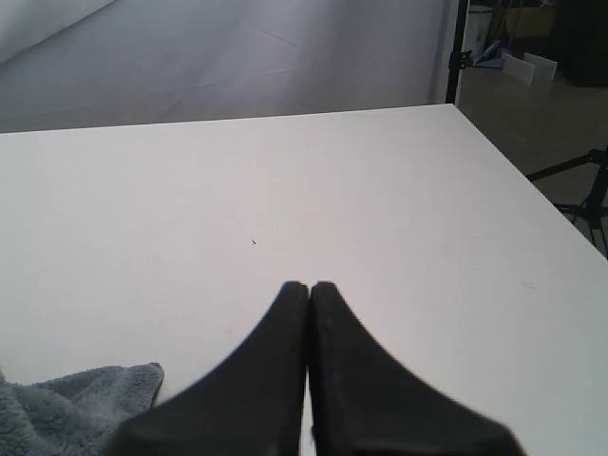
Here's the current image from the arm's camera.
Comparing the spot at pixel column 603, row 265 and the towel at column 66, row 413, the smaller distance from the camera belongs to the towel at column 66, row 413.
The depth of the black stand at column 456, row 52 is 113.8 centimeters.
Measured from the camera, the spot at pixel column 121, row 33 is 108.1 centimeters away.
The depth at the tripod leg at column 598, row 195 is 140.1 centimeters.
